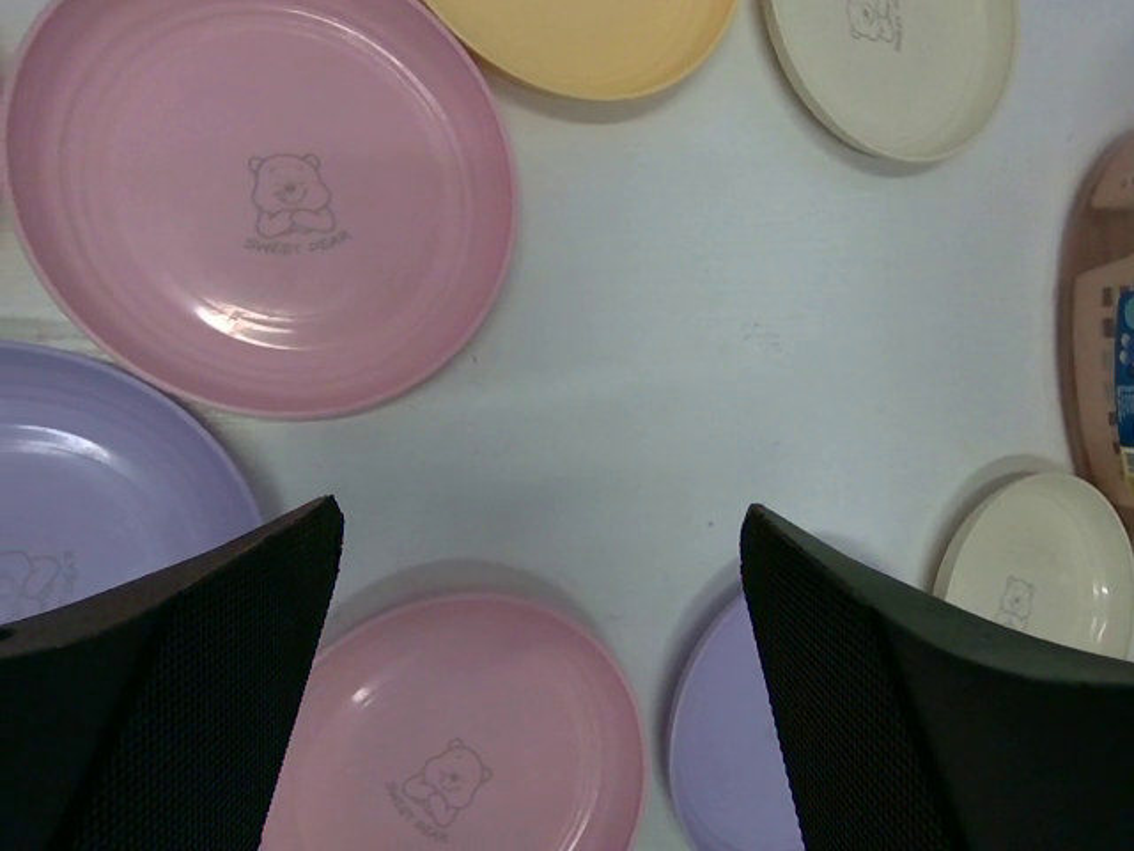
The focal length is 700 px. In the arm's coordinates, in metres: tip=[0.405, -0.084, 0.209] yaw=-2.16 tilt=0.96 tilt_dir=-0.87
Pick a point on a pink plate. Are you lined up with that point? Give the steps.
Pink plate: at (261, 187)
Spot straight below the gripper: (405, 475)
Error right in the image ≈ -0.066 m
Error up in the image ≈ 0.127 m
Image right, in the arm's axes = (cos(yaw), sin(yaw)) = (cos(-2.16), sin(-2.16)) = (-0.556, -0.831)
Image up, in the arm's axes = (-sin(yaw), cos(yaw)) = (0.831, -0.556)
Move = error right × image right + error up × image up = -0.066 × (-0.556, -0.831) + 0.127 × (0.831, -0.556) = (0.142, -0.016) m
Goal = tip + move = (0.405, -0.084) + (0.142, -0.016) = (0.547, -0.100) m
Distance to move = √(0.142² + (-0.016)²) = 0.143 m
Lined up (within 0.02 m)? 0.143 ≥ 0.02, so no
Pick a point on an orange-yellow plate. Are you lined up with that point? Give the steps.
Orange-yellow plate: at (576, 48)
Spot straight below the gripper: (405, 475)
Error right in the image ≈ 0.080 m
Error up in the image ≈ 0.217 m
Image right, in the arm's axes = (cos(yaw), sin(yaw)) = (cos(-2.16), sin(-2.16)) = (-0.556, -0.831)
Image up, in the arm's axes = (-sin(yaw), cos(yaw)) = (0.831, -0.556)
Move = error right × image right + error up × image up = 0.080 × (-0.556, -0.831) + 0.217 × (0.831, -0.556) = (0.136, -0.187) m
Goal = tip + move = (0.405, -0.084) + (0.136, -0.187) = (0.541, -0.271) m
Distance to move = √(0.136² + (-0.187)²) = 0.231 m
Lined up (within 0.02 m)? 0.231 ≥ 0.02, so no
